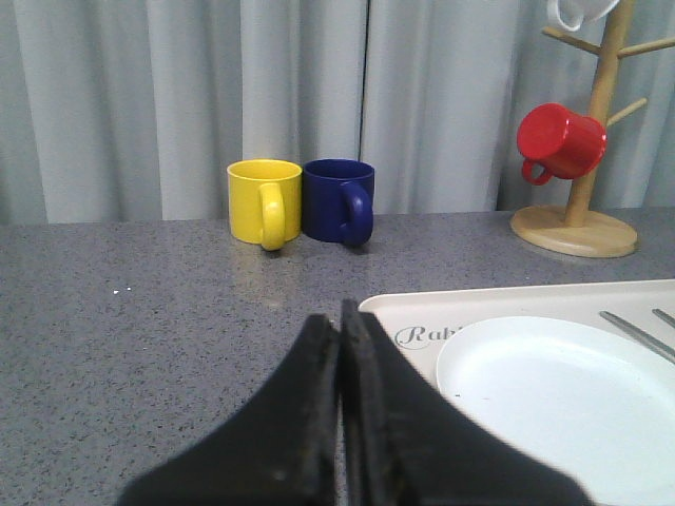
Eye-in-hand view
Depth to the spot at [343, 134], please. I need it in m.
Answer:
0.667 m
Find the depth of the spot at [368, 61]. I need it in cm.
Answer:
64.0 cm
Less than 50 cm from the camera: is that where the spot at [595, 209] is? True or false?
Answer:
False
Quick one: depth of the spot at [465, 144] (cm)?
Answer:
69.8 cm
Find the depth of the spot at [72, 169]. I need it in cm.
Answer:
63.6 cm
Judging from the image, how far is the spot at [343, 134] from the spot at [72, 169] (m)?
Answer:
0.336 m
